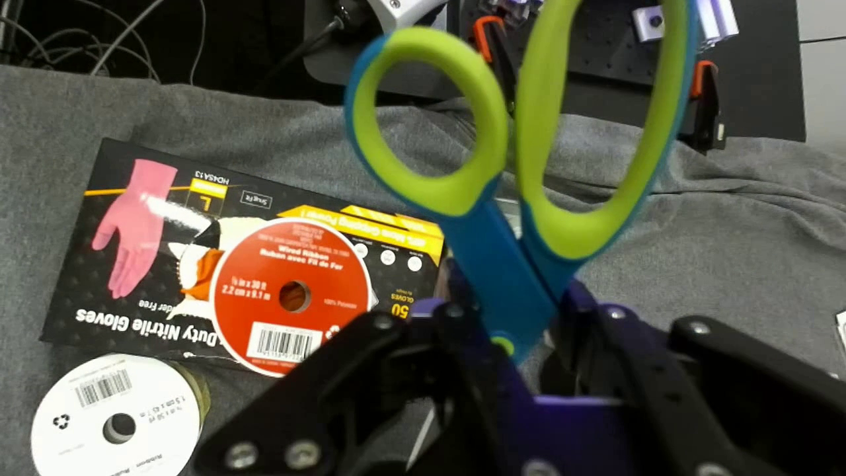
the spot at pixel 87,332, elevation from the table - 0.059 m
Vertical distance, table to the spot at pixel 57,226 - 0.000 m
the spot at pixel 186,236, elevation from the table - 0.059 m
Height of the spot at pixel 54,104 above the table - 0.000 m
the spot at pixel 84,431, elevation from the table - 0.022 m
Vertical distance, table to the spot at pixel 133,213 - 0.058 m
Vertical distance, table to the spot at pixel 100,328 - 0.059 m
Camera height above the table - 0.405 m
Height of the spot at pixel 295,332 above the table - 0.089 m
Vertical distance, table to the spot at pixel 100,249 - 0.059 m
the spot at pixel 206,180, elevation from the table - 0.056 m
